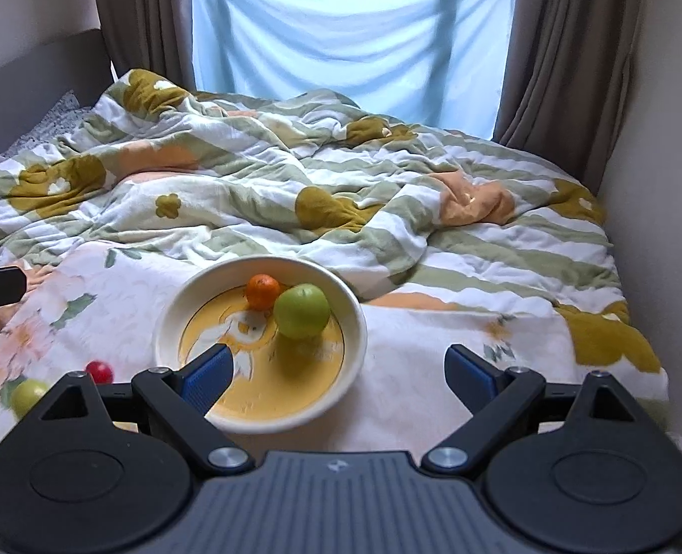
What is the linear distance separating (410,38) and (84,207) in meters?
1.21

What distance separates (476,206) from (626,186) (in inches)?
22.75

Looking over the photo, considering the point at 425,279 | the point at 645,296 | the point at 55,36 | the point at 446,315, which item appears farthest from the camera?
the point at 55,36

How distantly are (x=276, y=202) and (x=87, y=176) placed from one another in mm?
578

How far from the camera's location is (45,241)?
2.267 feet

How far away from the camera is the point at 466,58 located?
3.776ft

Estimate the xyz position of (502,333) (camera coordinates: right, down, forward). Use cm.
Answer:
(17.1, 6.1, 36.9)

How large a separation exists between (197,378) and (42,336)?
0.37 metres

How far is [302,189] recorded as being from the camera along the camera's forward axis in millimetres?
760

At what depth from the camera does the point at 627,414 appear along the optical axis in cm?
6.3

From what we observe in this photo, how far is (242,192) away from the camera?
30.29 inches

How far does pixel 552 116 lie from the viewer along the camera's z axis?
1055mm

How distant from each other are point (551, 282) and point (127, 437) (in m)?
0.76

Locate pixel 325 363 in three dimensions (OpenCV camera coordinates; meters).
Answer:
(-0.014, 0.078, 0.330)

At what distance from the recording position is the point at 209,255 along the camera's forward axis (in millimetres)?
680

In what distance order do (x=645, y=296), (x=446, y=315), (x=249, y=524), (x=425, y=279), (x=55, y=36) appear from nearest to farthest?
(x=249, y=524)
(x=446, y=315)
(x=425, y=279)
(x=645, y=296)
(x=55, y=36)

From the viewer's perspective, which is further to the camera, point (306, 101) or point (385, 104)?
point (385, 104)

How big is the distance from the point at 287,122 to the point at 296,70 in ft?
1.66

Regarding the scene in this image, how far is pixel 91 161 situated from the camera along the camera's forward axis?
2.696 ft

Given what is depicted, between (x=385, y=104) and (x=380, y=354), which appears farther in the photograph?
(x=385, y=104)

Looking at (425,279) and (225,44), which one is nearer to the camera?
(425,279)

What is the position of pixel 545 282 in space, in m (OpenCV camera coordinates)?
(0.404, 0.014, 0.662)

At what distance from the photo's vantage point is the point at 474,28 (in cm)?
106.2
